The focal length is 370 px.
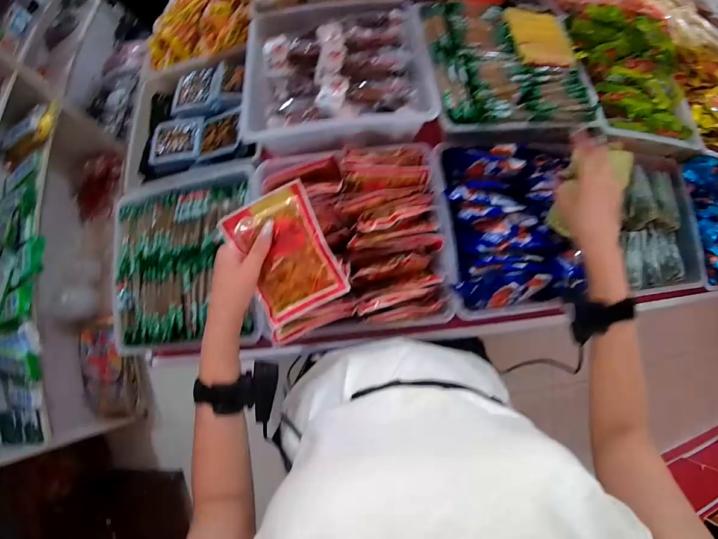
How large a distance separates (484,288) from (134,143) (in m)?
0.703

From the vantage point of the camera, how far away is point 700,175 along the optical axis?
0.576 meters

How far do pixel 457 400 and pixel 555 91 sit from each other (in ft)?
1.712

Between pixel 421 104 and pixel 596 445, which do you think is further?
pixel 421 104

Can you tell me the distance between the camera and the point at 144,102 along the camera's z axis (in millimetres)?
634

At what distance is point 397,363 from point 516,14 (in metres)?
0.651

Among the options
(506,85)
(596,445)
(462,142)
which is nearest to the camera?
(596,445)

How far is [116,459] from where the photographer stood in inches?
44.53

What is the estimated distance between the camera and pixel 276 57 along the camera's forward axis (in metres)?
0.570

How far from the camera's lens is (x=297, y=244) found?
0.399m

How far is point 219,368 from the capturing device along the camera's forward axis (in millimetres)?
360

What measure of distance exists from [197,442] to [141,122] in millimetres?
631

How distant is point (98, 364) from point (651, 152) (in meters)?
1.801

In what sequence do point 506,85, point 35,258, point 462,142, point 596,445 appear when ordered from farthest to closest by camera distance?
point 35,258 > point 462,142 > point 506,85 > point 596,445

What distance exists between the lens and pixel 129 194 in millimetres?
593

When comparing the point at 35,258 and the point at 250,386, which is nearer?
the point at 250,386

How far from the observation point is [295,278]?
1.313 ft

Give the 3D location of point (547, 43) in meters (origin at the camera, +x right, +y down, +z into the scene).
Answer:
(0.327, -0.420, 0.516)

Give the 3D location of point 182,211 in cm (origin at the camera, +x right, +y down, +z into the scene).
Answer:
(-30.8, -10.6, 59.4)

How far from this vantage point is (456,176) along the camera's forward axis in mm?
589

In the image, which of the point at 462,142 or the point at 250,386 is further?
the point at 462,142

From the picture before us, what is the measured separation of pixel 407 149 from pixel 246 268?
34.4cm

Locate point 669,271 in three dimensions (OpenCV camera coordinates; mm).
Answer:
(671, -17, 601)
